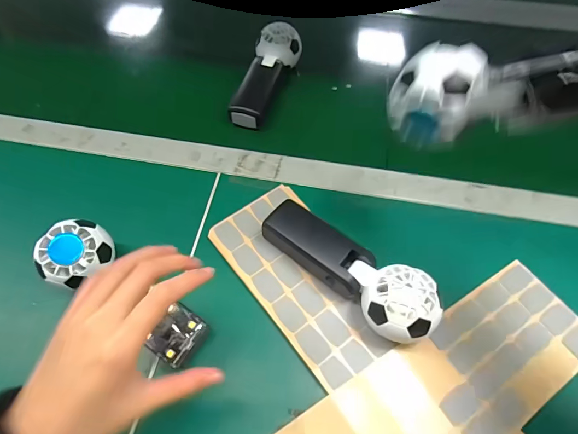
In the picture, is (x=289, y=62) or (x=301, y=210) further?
(x=289, y=62)

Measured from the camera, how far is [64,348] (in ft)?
0.64

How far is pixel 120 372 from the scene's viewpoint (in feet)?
0.63

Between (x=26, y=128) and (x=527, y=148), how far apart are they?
58.5 cm

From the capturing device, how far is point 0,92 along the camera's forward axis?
40.68 inches

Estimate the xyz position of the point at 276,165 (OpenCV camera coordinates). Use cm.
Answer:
(-1.6, -6.2, 42.9)

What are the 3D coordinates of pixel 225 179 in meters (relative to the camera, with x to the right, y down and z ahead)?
(-0.076, -0.045, 0.417)

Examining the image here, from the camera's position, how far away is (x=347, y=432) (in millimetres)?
280

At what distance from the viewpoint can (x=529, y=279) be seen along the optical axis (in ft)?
1.18

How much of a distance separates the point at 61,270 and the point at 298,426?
0.24 metres

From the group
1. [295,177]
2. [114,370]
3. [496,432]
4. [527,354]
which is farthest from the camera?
[295,177]

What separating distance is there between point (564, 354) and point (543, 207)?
0.15 m

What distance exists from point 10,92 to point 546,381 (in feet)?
4.67

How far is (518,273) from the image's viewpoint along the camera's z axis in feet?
1.19

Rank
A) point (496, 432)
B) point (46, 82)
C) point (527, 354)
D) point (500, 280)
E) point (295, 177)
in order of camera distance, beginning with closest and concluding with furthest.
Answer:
1. point (496, 432)
2. point (527, 354)
3. point (500, 280)
4. point (295, 177)
5. point (46, 82)

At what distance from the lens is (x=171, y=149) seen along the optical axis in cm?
43.2

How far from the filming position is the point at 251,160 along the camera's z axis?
17.02 inches

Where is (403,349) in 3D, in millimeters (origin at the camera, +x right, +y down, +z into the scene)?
(98, 114, 309)

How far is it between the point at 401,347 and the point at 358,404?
0.06m

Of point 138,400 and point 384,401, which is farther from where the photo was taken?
point 384,401

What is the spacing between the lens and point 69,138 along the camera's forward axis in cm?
43.8

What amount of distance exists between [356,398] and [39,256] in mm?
293

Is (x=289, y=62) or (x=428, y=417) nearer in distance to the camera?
(x=428, y=417)
